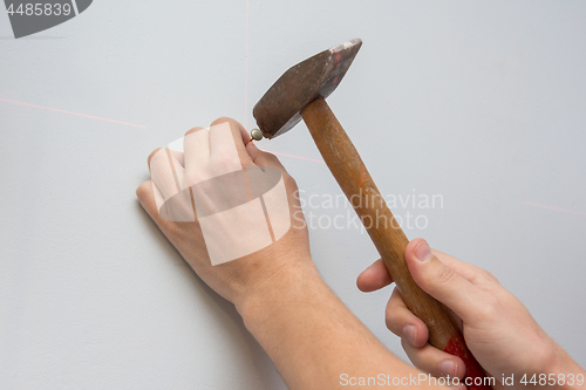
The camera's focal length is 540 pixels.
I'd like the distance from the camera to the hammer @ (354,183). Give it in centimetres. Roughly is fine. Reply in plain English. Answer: From the lens, the hammer @ (354,183) is about 39 centimetres away.
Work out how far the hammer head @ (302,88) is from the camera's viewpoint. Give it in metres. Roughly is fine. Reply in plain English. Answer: The camera sees the hammer head @ (302,88) at a depth of 0.39 metres.
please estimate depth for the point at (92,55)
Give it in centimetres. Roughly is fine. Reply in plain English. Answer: The estimated depth of the point at (92,55) from the camera is 44 centimetres.
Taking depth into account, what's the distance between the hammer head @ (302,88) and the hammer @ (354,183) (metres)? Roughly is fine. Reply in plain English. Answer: Measured point to point, the hammer head @ (302,88) and the hammer @ (354,183) are 0.08 metres apart.
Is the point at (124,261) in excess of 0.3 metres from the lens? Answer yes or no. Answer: Yes
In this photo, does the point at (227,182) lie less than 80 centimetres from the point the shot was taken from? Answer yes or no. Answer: Yes
